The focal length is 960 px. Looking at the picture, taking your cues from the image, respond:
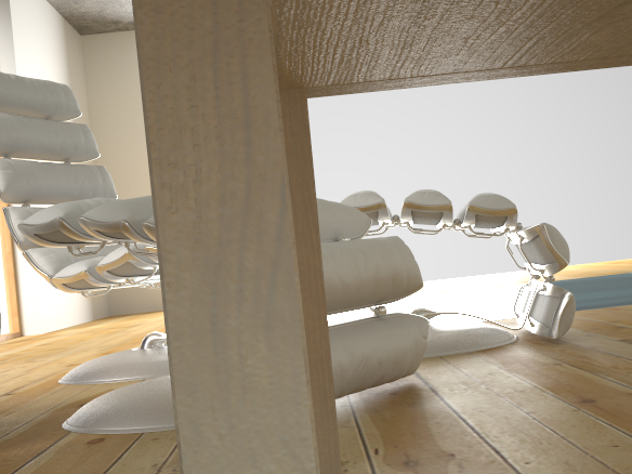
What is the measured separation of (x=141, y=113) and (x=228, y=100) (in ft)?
27.2

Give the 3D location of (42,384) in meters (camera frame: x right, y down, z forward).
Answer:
(-0.79, 0.43, 2.79)

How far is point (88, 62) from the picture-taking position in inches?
329

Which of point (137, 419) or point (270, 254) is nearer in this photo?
point (270, 254)

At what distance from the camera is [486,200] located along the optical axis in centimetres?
237

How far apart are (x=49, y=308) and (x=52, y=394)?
4088 millimetres

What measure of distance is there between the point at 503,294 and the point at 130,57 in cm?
475

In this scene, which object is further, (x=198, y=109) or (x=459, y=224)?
(x=459, y=224)

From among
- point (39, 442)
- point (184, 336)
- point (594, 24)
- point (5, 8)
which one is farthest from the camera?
point (5, 8)

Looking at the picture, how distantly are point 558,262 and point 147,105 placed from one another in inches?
85.3

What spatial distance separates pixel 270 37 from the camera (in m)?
0.28

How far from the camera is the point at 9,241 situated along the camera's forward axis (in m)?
6.18

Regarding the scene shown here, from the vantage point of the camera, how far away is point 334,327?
5.74 ft

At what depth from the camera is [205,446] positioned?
0.28 m

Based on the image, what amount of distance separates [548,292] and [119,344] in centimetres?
236

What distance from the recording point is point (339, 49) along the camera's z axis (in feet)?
1.86

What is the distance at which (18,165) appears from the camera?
284cm

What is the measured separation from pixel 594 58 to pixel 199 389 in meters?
0.50

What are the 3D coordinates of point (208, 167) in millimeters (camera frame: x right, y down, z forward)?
(-31, -20, 279)

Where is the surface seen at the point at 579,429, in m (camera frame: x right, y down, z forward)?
(0.36, 0.26, 1.30)

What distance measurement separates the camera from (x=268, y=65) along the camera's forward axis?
279mm

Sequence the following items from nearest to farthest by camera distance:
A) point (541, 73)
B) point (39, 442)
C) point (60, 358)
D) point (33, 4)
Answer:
point (541, 73) < point (39, 442) < point (60, 358) < point (33, 4)

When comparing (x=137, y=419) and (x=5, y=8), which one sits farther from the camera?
(x=5, y=8)
